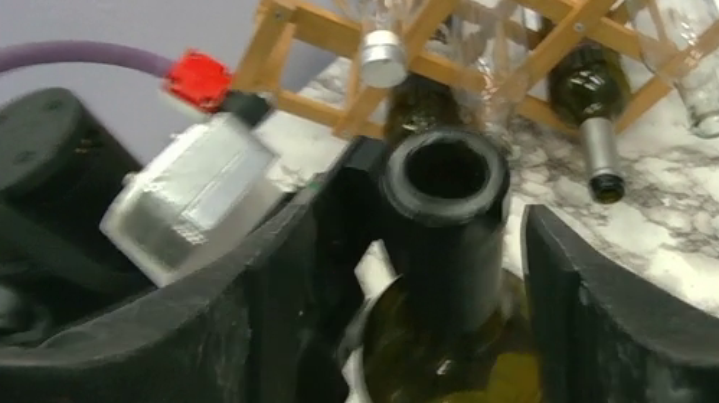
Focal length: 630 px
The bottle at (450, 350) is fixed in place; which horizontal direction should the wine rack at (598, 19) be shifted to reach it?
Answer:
left
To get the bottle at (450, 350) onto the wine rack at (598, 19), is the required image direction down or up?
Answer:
up
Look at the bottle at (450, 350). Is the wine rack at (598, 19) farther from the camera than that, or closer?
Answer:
farther
